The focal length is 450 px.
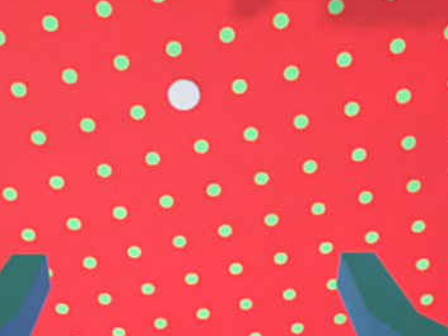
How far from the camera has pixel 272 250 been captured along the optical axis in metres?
0.325

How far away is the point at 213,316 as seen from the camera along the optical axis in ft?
1.139

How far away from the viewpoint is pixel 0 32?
0.246 meters

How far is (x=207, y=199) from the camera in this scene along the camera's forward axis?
0.996 feet

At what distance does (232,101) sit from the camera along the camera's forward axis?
27.5cm

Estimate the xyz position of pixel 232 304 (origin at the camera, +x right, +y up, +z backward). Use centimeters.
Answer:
(0.5, -9.9, -34.4)

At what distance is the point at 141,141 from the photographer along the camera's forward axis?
0.926 ft

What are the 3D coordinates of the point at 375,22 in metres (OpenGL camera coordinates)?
(0.089, 0.086, -0.259)

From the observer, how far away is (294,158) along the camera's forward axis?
295 millimetres

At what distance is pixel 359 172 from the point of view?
303 millimetres

